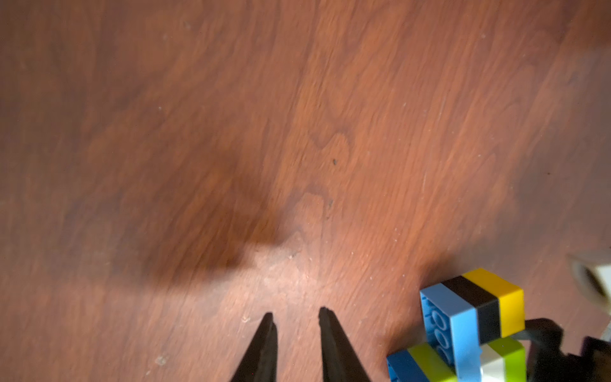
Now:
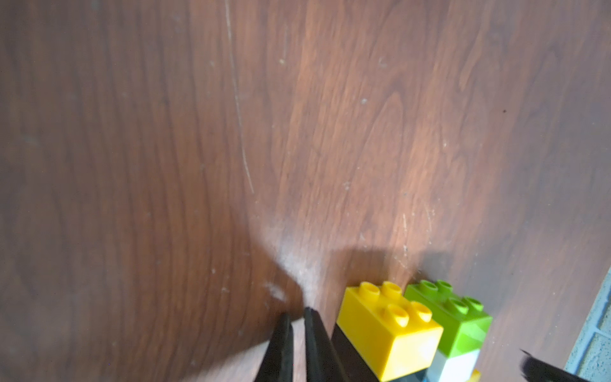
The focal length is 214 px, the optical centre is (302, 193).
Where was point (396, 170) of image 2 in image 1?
[489, 193]
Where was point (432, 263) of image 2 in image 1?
[491, 260]
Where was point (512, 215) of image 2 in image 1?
[544, 243]
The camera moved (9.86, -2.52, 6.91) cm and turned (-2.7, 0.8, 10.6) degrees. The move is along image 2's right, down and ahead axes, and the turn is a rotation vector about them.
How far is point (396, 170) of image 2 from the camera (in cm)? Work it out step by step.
In image 1: (489, 193)
Lens distortion: small
With the camera's turn undone = (489, 193) rotated by (2.7, -0.8, -10.6) degrees = (481, 149)
Parallax in x = 481 - 396 = 85 px
Pixels from centre = 481 - 302 = 179 px
Depth = (focal length * move right - pixels from centre * move ahead) / parallax = (214 * 9.86 - 179 * 6.91) / 85 = (2110.04 - 1236.89) / 85 = 873.15 / 85 = 10.3 cm
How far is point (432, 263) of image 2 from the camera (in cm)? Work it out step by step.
In image 1: (491, 260)
Lens distortion: small
With the camera's turn undone = (491, 260) rotated by (2.7, -0.8, -10.6) degrees = (492, 214)
Parallax in x = 492 - 432 = 60 px
Pixels from centre = 492 - 302 = 190 px
Depth = (focal length * move right - pixels from centre * move ahead) / parallax = (214 * 9.86 - 190 * 6.91) / 60 = (2110.04 - 1312.9) / 60 = 797.14 / 60 = 13.3 cm
